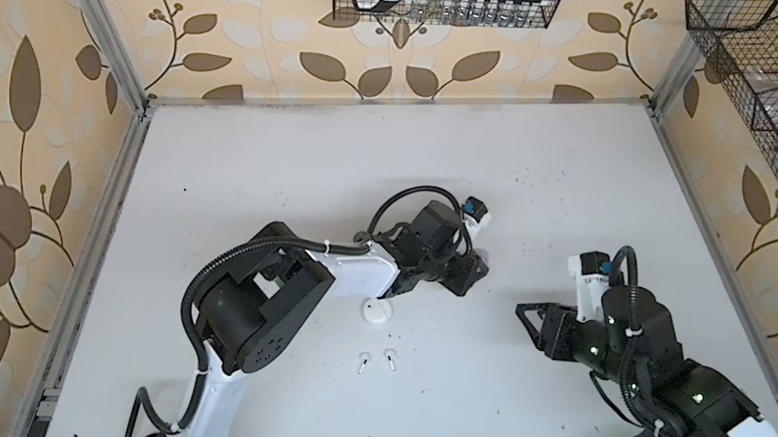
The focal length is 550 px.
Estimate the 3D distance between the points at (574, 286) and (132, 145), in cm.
95.5
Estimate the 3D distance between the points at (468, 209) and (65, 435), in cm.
68.8
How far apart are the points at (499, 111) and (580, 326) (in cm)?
61.4
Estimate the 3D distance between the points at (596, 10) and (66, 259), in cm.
112.2
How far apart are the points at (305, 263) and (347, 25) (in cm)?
67.1
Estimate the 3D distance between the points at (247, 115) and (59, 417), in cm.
65.6
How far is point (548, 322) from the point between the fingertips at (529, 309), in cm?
8.7
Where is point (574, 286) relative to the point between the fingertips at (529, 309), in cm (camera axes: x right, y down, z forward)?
3.4, -5.3, -8.2
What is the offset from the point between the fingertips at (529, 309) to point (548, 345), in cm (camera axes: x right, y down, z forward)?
-0.7, 1.6, -10.6
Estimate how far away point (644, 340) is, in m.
0.585
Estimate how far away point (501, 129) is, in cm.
121.1
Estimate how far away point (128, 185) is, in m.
1.107
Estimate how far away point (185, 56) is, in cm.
117.3
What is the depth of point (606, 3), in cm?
106.8
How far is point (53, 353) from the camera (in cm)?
92.6
